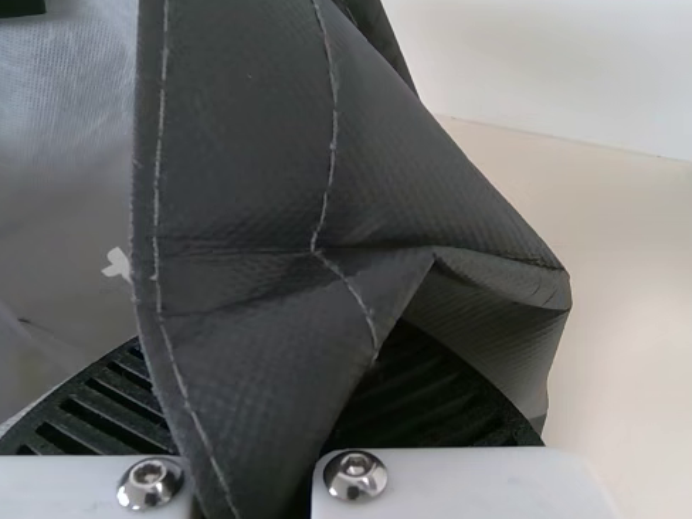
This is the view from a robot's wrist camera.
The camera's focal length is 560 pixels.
(1) the camera and the surface at (631, 505) more than 24 centimeters apart? (yes/no)
Solution: yes
(2) Determine whether the surface at (531, 82) is positioned farther from the camera than the surface at (582, 10). (yes/no)
Solution: yes
(3) Can you tell me which is farther away, the surface at (403, 424) or the surface at (607, 21)? Tell me briefly.
Solution: the surface at (607, 21)
(4) I'm wondering how far the surface at (478, 23) is from the surface at (522, 101). Tell me briefly.
Solution: ~8.0 centimeters
(5) Estimate how far from the lens the surface at (522, 101) is. Tell me briefly.
Solution: About 44.5 centimeters.
